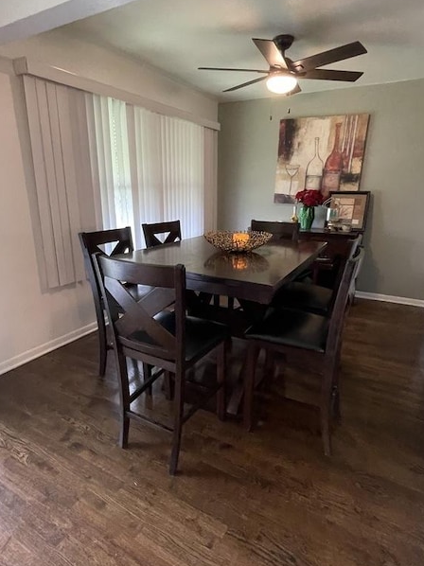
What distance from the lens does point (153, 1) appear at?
1.99 metres

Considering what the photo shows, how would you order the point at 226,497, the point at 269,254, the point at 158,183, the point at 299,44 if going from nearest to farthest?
the point at 226,497
the point at 269,254
the point at 299,44
the point at 158,183

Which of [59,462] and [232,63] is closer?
[59,462]

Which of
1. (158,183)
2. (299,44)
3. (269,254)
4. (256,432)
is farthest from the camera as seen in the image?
(158,183)

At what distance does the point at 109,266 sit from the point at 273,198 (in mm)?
3282

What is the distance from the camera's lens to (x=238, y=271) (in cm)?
171

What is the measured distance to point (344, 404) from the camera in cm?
203

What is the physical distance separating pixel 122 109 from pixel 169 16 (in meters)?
0.98

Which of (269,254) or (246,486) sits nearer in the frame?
(246,486)

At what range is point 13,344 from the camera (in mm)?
2474

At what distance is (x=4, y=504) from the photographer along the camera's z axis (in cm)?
141

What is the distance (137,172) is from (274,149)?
186 centimetres

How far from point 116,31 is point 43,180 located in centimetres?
124

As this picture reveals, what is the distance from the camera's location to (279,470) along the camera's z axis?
61.3 inches

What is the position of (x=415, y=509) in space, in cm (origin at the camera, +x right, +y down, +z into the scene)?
(86, 96, 137)

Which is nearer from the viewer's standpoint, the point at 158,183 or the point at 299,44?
the point at 299,44

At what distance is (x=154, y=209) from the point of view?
353 centimetres

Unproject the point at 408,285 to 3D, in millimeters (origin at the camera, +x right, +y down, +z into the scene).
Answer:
(2267, 29, 3756)

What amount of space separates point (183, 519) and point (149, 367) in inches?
38.5

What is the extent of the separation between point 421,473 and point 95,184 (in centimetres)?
296

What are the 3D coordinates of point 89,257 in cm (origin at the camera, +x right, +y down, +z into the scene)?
(-78, -16, 210)

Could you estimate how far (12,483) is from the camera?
4.94 ft

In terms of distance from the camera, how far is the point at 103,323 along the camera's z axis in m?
2.27
